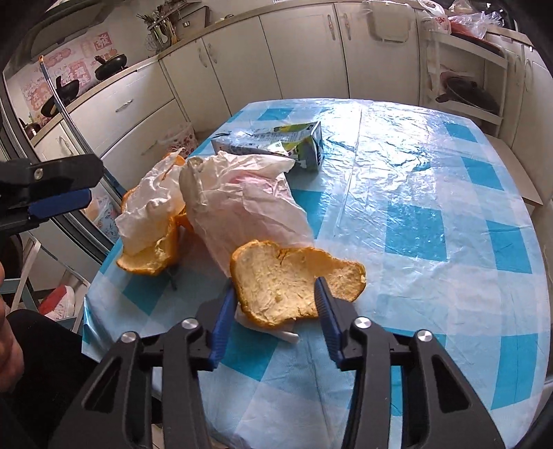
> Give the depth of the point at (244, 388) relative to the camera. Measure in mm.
Its depth is about 107 millimeters.
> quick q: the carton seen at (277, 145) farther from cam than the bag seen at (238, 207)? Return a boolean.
true
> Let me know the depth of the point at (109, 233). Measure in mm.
I'd say 763 millimeters.
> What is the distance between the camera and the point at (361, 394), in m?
Estimated at 0.044 meters.
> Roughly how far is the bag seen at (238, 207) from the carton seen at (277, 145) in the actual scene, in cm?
10.8 centimeters or so.
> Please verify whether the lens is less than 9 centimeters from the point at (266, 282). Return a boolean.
false
